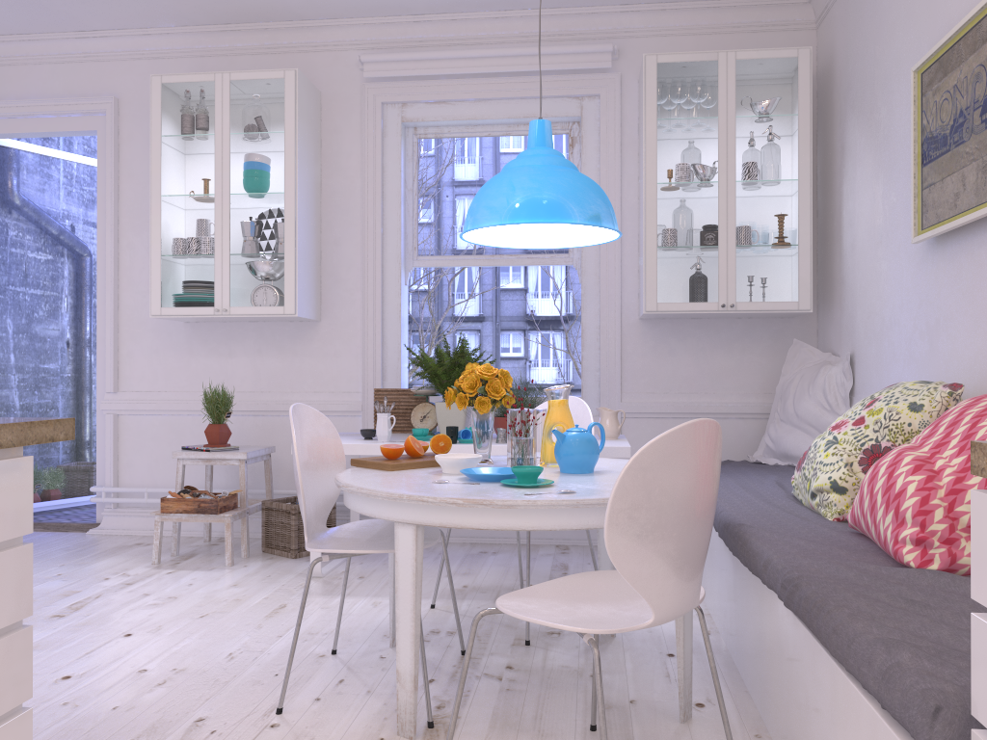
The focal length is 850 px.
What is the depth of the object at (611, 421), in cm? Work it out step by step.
Edge pixels: (607, 407), (607, 440)
Physical span: about 15.6 cm
Apparent span = 440 - 407 = 33 px
Depth = focal length * physical span / apparent span = 850 * 15.6 / 33 = 401.8 cm
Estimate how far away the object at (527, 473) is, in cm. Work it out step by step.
Edge pixels: (511, 468), (543, 469)
Physical span: about 8.6 cm
Apparent span = sqrt((543 - 511)^2 + (469 - 468)^2) = 32 px
Depth = focal length * physical span / apparent span = 850 * 8.6 / 32 = 228.4 cm
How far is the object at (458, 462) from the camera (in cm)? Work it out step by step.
Edge pixels: (434, 458), (481, 458)
Physical span: about 14.5 cm
Apparent span = 481 - 434 = 47 px
Depth = focal length * physical span / apparent span = 850 * 14.5 / 47 = 262.2 cm
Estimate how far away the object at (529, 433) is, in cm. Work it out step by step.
Edge pixels: (526, 408), (526, 465)
Physical span: about 19.1 cm
Apparent span = 465 - 408 = 57 px
Depth = focal length * physical span / apparent span = 850 * 19.1 / 57 = 284.8 cm
